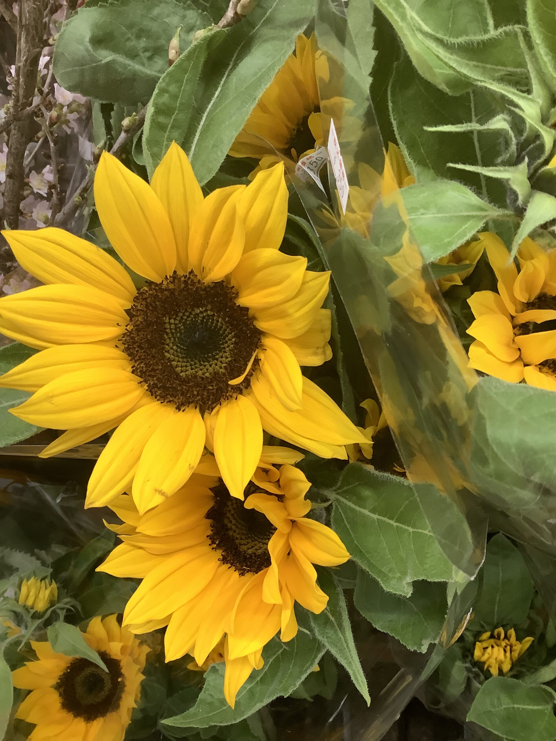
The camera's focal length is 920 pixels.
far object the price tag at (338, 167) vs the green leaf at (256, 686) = The green leaf.
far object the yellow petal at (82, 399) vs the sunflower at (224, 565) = The sunflower.
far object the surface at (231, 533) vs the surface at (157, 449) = The surface at (231, 533).
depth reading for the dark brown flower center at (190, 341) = 39.1 centimetres.
